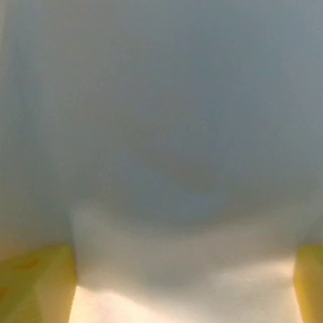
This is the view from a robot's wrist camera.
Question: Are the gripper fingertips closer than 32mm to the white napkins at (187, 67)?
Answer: no

